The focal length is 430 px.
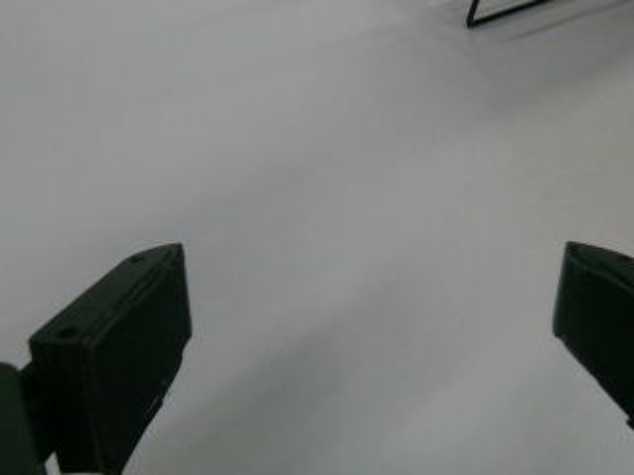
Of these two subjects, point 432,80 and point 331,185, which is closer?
point 331,185

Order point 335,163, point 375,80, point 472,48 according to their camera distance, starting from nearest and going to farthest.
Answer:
point 335,163 → point 375,80 → point 472,48

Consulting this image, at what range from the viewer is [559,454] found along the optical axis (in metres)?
0.135

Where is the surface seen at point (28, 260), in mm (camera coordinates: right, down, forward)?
(-109, 9, 164)

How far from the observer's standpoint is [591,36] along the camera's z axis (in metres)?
0.302

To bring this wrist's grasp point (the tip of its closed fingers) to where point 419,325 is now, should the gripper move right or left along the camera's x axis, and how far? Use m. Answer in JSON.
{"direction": "right", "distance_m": 0.026}

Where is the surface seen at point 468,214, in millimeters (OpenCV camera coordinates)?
(69, -10, 194)

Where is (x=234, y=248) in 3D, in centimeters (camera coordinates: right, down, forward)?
(-3.3, 0.4, 17.4)

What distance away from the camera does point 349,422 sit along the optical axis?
13.7 centimetres

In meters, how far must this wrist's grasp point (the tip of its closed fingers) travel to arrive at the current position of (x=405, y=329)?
0.056

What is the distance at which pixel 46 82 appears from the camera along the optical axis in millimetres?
227

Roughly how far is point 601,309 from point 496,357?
8.2cm

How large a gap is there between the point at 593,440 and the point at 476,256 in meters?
0.076

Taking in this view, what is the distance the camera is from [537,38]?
0.968 ft

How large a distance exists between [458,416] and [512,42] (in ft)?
0.845

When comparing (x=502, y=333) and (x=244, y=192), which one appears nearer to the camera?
(x=502, y=333)

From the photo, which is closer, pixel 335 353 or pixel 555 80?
pixel 335 353

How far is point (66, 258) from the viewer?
0.166m

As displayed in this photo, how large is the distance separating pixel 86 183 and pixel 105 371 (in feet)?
0.486

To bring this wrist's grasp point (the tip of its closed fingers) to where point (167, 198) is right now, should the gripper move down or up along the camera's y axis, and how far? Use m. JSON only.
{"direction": "up", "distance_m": 0.024}

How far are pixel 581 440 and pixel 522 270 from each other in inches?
2.59

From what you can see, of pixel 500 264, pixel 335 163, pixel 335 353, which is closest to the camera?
pixel 335 353

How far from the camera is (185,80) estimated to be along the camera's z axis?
0.777ft

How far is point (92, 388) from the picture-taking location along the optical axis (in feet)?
0.203

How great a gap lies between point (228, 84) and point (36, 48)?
0.112 m

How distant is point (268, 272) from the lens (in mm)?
168

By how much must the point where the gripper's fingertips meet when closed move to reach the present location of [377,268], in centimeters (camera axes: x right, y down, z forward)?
(1.2, 0.5, 6.0)
